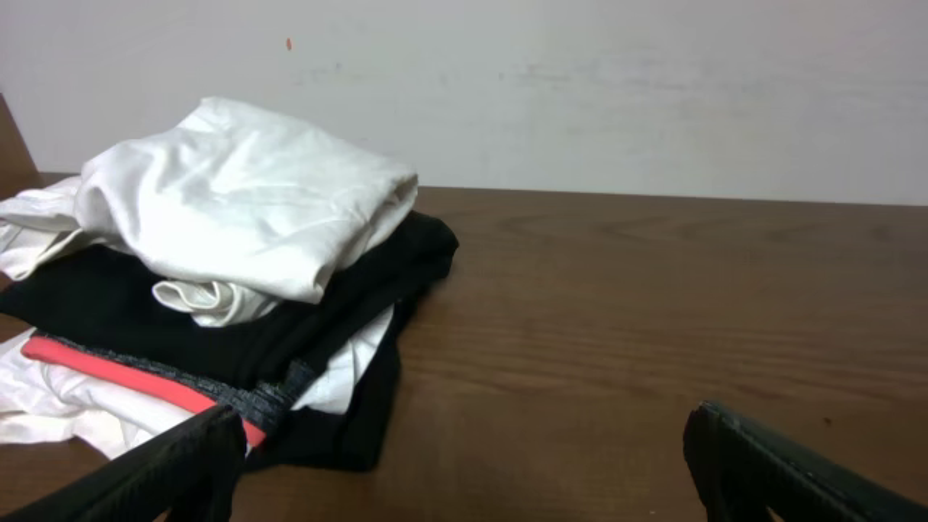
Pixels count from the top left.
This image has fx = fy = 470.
[request] fingertips to the dark cloth seen at (84, 299), forward component along the gripper's axis only? In inches, please. Just the number.
[reply] 5.5
[request] What lateral offset do the fingertips have to make up to be aligned with the dark cloth seen at (84, 299)? In inches, please.
[reply] left: 7.9
